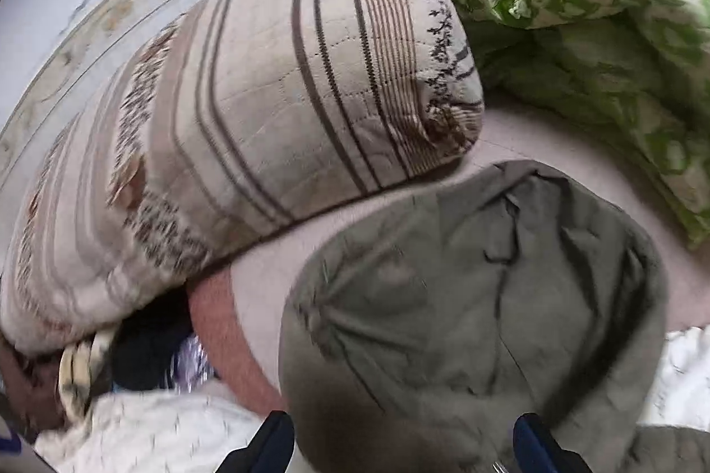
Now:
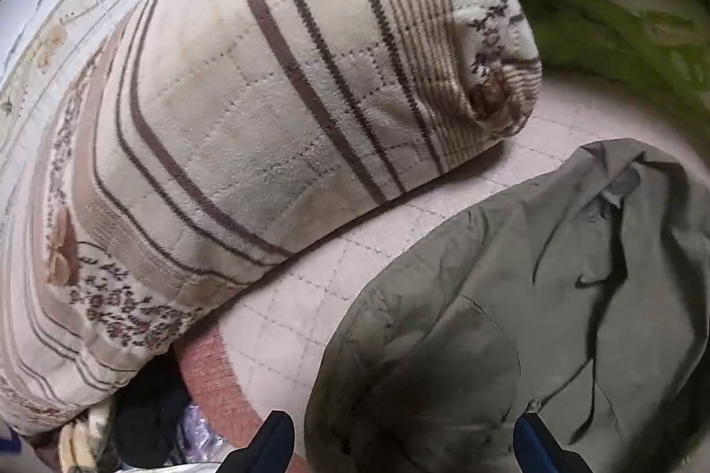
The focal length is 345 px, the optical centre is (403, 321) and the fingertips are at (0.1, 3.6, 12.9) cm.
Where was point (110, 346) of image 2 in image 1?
[144, 266]
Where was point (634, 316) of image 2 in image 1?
[533, 290]
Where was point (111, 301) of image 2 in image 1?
[157, 229]
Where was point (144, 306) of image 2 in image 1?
[182, 237]
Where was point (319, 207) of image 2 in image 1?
[320, 187]
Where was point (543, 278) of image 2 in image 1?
[453, 251]
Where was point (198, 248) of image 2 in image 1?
[234, 200]
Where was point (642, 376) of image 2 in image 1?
[543, 341]
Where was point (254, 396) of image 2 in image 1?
[247, 326]
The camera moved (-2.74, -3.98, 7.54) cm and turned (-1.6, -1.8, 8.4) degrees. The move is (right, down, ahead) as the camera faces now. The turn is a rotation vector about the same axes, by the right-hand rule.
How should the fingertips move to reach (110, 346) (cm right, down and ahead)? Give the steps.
Same point in image 1: (144, 266)
Lens distortion: too large to triangulate
Depth by eye ~ 17.7 cm
Right of the camera ~ -20.7 cm
Down from the camera ~ 1.7 cm
Offset = (right, down, depth) - fingertips = (-20.7, 1.7, 17.7) - (0.1, 3.6, 12.9) = (-20.8, -1.9, 4.8) cm
Between the fingers? no
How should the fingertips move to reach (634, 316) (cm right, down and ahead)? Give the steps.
Same point in image 1: (533, 290)
Lens distortion: too large to triangulate
Depth by eye ~ 15.5 cm
Right of the camera ~ 12.4 cm
Down from the camera ~ -0.3 cm
Offset = (right, down, depth) - fingertips = (12.4, -0.3, 15.5) - (0.1, 3.6, 12.9) = (12.3, -3.9, 2.6) cm
Between the fingers? no
